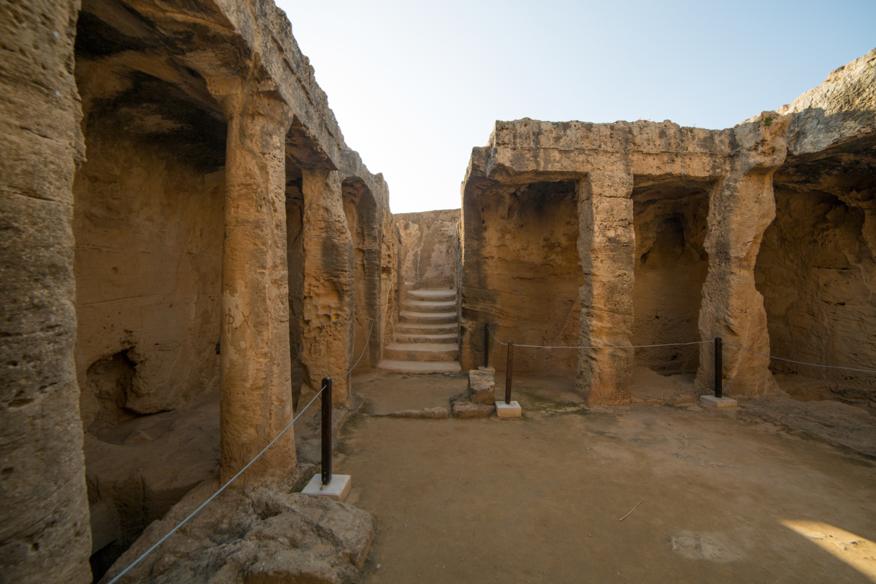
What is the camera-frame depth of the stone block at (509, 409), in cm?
548.4
